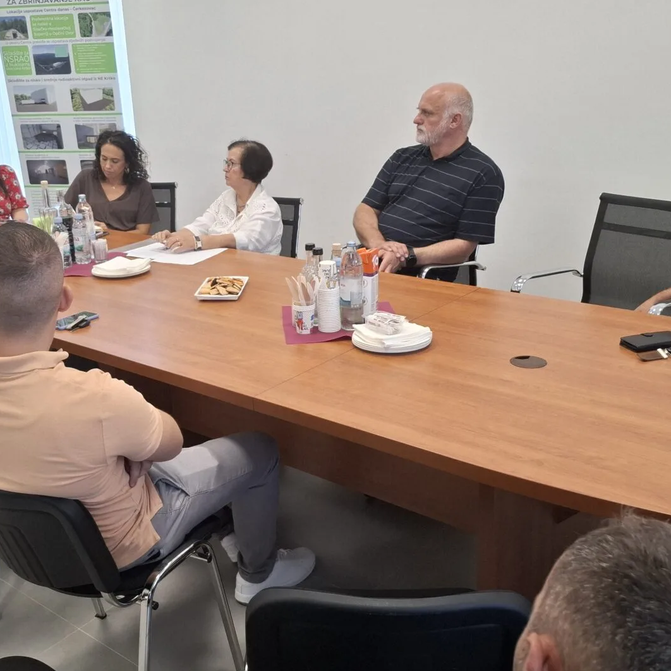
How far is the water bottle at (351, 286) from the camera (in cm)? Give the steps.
Edge pixels: (350, 241), (351, 329)
Actual size ≈ 28.0 cm
Size in the image = √((351 - 350)² + (329 - 241)²) = 88 px
Focal length ≈ 810 px
Distance from the camera = focal length · actual size / size in the image = 810 · 28.0 / 88 = 257.7 cm
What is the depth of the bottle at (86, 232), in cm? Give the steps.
Edge pixels: (84, 194), (84, 263)
Actual size ≈ 31.3 cm
Size in the image = 263 - 194 = 69 px
Distance from the camera = focal length · actual size / size in the image = 810 · 31.3 / 69 = 367.4 cm
